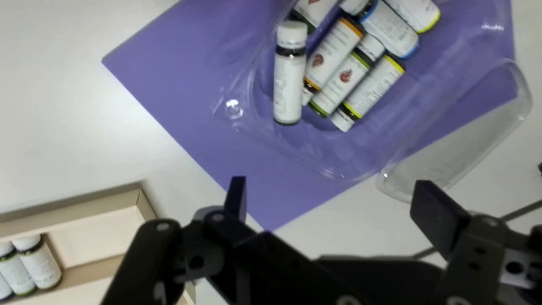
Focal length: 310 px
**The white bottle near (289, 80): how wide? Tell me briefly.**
Around 2.3 cm across.

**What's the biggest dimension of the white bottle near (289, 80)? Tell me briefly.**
Best guess, 8.1 cm.

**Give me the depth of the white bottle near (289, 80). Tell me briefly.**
It's 24.0 cm away.

